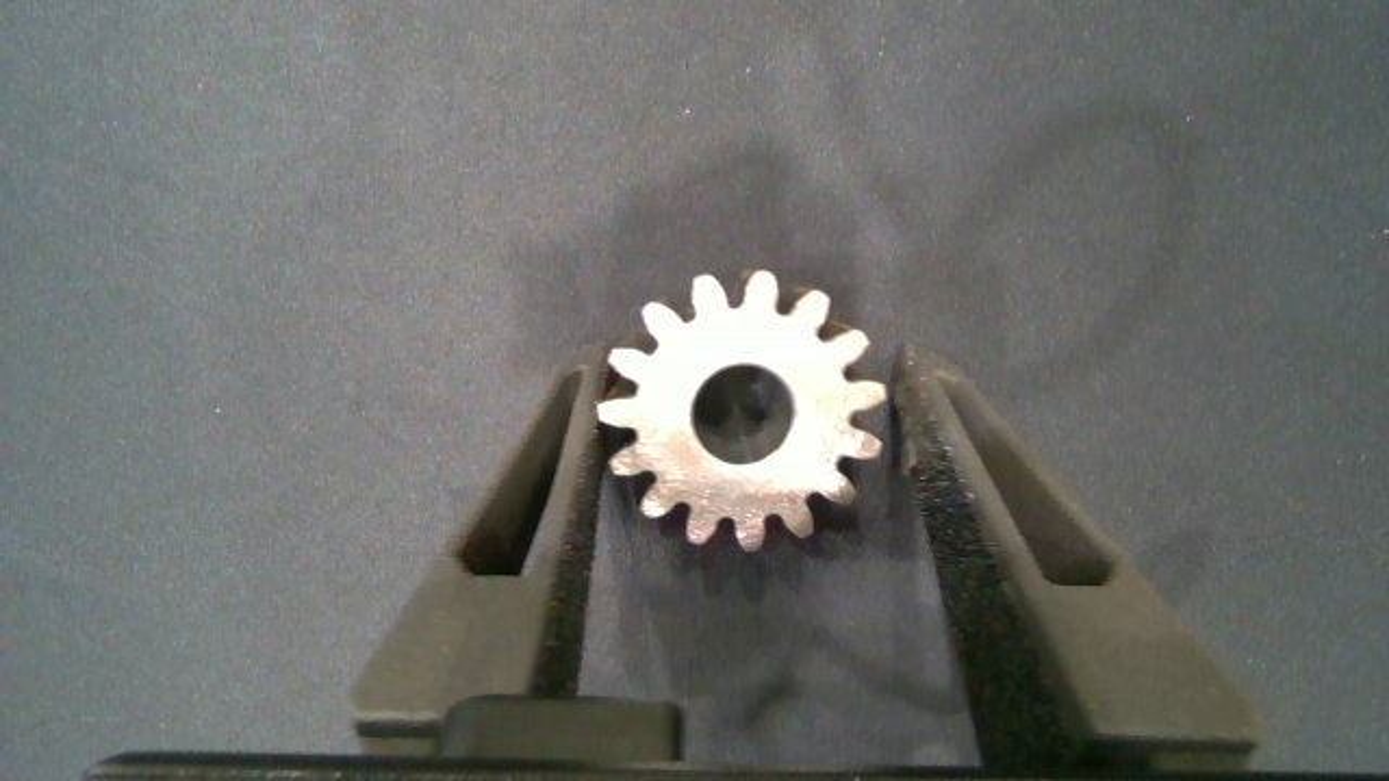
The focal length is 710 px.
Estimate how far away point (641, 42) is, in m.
0.120
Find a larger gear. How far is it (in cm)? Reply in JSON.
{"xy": [745, 402], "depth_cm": 12.6}
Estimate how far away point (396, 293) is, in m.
0.126
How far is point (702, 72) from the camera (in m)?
0.121
